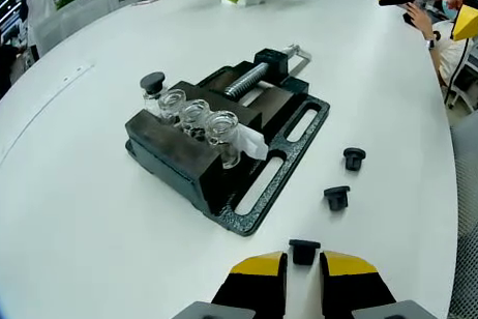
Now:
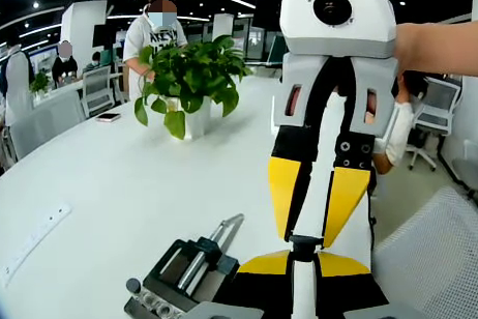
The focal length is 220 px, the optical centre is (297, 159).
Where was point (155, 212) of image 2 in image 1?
[200, 50]
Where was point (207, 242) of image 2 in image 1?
[273, 52]
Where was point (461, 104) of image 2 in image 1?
out of view
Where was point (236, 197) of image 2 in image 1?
[300, 44]
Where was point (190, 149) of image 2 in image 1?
[244, 12]
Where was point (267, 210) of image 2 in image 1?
[337, 60]
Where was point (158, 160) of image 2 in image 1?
[207, 17]
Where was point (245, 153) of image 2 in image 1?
[307, 19]
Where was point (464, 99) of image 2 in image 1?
out of view
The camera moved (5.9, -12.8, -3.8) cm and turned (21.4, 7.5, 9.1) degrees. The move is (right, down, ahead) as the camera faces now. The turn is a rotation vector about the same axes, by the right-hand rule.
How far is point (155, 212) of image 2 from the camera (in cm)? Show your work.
Match in image 1: (200, 50)
Lens distortion: too large to triangulate
Estimated depth ~ 33.5 cm
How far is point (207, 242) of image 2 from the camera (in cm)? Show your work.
Match in image 1: (273, 52)
Lens distortion: too large to triangulate
Estimated depth ~ 25.5 cm
